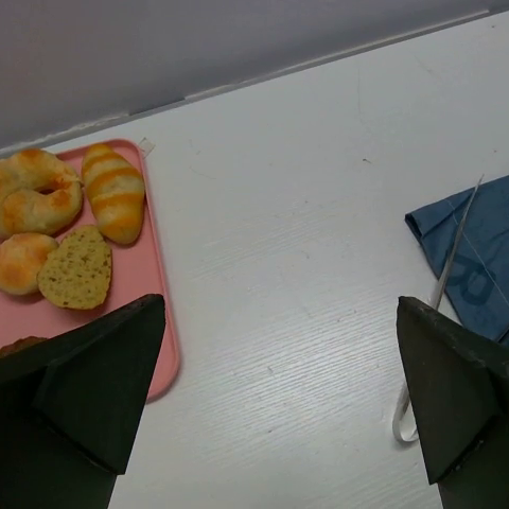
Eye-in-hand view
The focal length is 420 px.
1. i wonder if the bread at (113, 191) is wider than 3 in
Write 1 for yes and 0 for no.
0
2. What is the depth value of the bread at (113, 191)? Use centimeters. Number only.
43.1
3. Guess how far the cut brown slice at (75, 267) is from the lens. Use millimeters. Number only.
400
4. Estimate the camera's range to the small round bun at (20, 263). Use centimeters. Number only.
39.2
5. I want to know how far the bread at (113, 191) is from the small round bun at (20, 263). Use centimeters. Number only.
11.1
